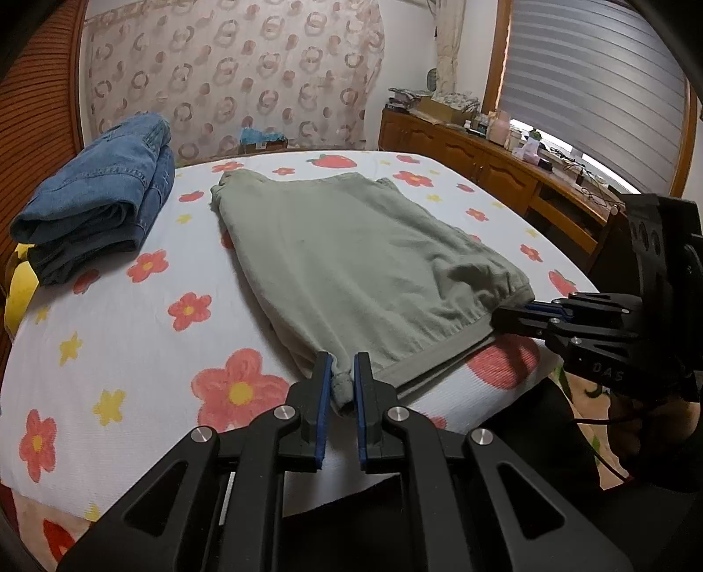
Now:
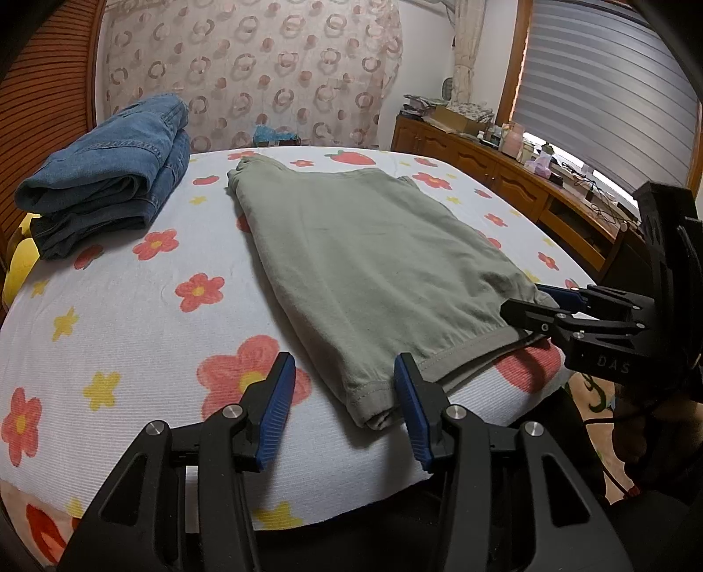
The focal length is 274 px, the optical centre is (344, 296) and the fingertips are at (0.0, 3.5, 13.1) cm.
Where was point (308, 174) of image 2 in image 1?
[289, 183]
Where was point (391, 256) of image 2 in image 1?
[366, 264]
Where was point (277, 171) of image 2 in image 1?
[258, 184]
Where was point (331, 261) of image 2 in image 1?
[310, 272]
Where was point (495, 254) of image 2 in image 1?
[473, 252]
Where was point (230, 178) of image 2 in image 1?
[213, 194]
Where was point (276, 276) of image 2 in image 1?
[259, 290]
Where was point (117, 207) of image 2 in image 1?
[108, 233]
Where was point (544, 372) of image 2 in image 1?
[521, 368]
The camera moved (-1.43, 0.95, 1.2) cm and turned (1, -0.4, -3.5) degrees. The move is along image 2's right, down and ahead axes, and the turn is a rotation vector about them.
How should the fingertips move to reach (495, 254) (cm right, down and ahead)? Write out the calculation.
In image 1: (473, 252)
Lens distortion: too large to triangulate
Depth ≈ 19.2 cm
Right of the camera ≈ 12.0 cm
Down from the camera ≈ -3.3 cm
Offset = (right, down, depth) - fingertips = (12.0, -3.3, 19.2) - (0.0, 3.5, 13.1) = (12.0, -6.8, 6.1) cm
Between the fingers? no
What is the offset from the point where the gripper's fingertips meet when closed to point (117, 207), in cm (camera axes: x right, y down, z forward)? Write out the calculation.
In image 1: (108, 233)
Lens distortion: too large to triangulate
Depth ≈ 16.4 cm
Right of the camera ≈ -19.4 cm
Down from the camera ≈ -7.6 cm
Offset = (right, down, depth) - fingertips = (-19.4, -7.6, 16.4) - (0.0, 3.5, 13.1) = (-19.4, -11.1, 3.3) cm
Between the fingers? no
